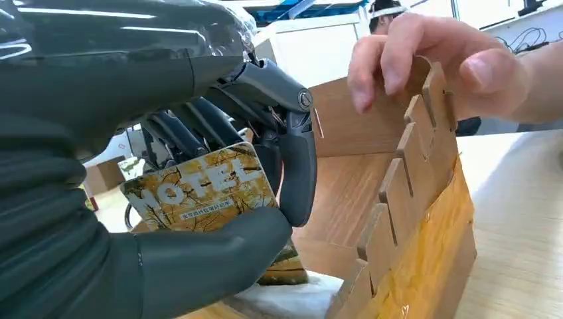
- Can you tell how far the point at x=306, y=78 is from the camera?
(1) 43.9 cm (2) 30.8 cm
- 1
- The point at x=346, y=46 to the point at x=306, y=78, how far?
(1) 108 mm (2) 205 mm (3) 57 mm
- 1
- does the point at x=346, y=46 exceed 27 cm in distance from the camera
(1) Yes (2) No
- 1
